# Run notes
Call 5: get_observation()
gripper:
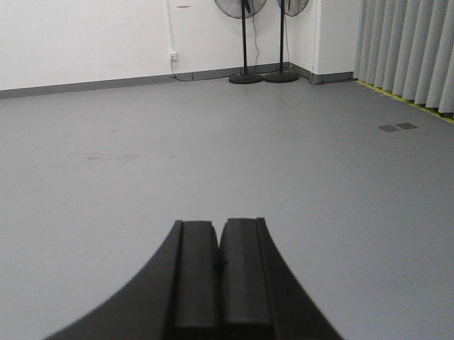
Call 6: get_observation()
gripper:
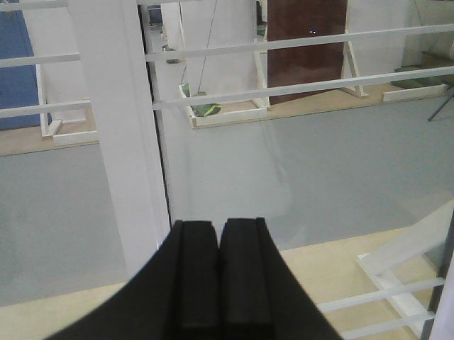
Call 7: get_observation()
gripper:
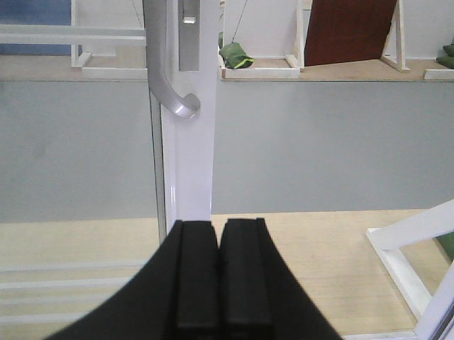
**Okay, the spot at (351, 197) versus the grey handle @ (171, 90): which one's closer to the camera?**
The grey handle @ (171, 90)

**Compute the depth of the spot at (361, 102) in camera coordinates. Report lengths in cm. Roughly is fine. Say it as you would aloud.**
Two hundred forty-seven centimetres

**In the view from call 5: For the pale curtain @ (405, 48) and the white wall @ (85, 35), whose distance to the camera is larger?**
The white wall

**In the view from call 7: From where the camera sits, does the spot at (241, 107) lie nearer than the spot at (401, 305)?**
No

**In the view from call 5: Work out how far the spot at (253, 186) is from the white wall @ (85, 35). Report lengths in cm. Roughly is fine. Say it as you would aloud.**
Two hundred eighty-three centimetres

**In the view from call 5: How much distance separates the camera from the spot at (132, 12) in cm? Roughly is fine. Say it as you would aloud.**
Three hundred sixty-six centimetres

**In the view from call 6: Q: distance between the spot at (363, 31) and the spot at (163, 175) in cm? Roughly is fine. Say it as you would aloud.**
Thirty-five centimetres

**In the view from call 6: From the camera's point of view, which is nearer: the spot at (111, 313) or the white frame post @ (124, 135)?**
The spot at (111, 313)

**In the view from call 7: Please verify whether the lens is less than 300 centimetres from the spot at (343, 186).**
Yes

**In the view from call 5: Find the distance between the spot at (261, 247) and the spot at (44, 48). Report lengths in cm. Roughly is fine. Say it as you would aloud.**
Four hundred nineteen centimetres

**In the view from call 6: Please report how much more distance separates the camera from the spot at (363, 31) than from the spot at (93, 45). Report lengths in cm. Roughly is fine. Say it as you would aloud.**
Seven centimetres

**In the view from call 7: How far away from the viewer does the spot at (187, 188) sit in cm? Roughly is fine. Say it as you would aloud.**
Fifty-five centimetres

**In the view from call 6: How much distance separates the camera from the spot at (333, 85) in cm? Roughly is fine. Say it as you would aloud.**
Fifty-one centimetres

